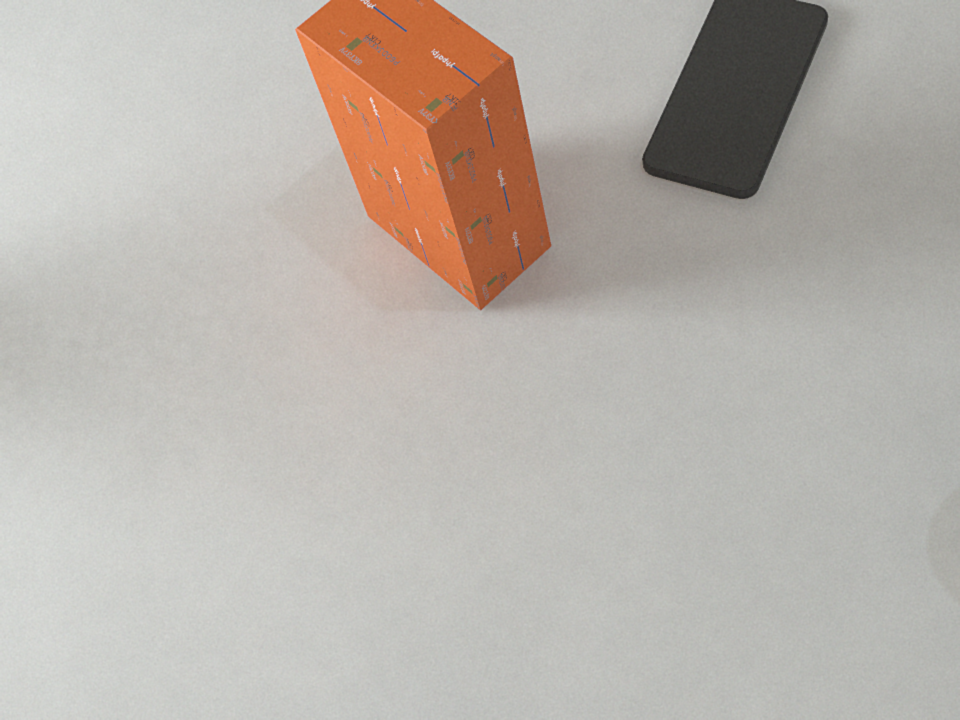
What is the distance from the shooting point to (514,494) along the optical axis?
0.853 metres

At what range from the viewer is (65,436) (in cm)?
91.8

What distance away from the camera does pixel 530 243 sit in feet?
2.975

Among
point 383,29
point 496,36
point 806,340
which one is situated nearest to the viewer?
point 383,29

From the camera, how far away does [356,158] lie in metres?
0.887

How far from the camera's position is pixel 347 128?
2.816 feet

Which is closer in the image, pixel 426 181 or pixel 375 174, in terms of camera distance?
pixel 426 181

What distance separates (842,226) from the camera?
35.60 inches

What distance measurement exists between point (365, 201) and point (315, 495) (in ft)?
0.633

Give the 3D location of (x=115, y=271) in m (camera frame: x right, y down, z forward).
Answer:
(-0.238, -0.058, 0.972)

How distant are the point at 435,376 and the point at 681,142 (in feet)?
0.715

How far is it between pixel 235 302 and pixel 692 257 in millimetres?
288

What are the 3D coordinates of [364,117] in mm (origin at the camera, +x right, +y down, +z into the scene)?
(-63, -133, 819)

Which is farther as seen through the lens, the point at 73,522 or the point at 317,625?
the point at 73,522

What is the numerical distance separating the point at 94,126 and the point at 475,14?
0.903 feet

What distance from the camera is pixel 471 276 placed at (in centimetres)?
88.0

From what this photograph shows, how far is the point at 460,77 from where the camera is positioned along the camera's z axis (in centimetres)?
76.9
